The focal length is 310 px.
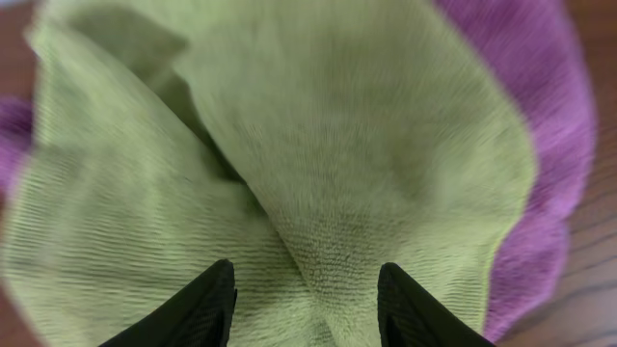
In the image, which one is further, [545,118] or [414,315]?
[545,118]

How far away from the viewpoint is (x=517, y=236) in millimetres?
160

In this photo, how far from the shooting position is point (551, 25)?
157mm

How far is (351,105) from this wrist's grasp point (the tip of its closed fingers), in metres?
0.10

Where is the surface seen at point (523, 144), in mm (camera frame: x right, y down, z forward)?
(107, -14, 153)

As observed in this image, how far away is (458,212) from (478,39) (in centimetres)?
9.5

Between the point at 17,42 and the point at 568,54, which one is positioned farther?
the point at 17,42

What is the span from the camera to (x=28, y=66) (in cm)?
20.4

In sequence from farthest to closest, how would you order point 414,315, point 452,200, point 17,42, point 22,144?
point 17,42, point 22,144, point 452,200, point 414,315

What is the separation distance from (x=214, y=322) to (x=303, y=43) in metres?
0.14

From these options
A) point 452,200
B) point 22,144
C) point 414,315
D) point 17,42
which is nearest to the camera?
point 414,315

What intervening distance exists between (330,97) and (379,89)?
26 millimetres

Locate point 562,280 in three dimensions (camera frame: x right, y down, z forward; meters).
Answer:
(0.158, 0.067, 0.190)

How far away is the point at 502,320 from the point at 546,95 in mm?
116

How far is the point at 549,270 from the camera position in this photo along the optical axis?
0.521 ft

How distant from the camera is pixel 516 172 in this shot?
0.15 m

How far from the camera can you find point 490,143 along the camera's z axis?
0.499 ft

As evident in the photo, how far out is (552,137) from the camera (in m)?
0.16

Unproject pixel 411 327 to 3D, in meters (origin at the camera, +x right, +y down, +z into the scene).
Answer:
(0.023, 0.034, 0.069)

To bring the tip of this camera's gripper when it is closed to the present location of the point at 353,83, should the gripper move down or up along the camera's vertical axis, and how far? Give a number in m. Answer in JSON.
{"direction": "up", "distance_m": 0.082}

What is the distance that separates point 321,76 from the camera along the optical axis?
0.548 feet

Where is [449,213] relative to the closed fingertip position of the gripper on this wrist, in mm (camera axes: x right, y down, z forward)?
(70, -15, 55)

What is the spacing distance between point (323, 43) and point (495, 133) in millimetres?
99

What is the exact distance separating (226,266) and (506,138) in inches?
5.66

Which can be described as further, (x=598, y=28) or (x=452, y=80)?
(x=598, y=28)

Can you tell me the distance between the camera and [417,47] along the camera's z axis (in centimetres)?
16.3

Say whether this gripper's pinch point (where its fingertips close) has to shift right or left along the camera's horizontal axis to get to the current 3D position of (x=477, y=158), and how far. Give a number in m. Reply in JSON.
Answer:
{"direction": "right", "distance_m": 0.084}
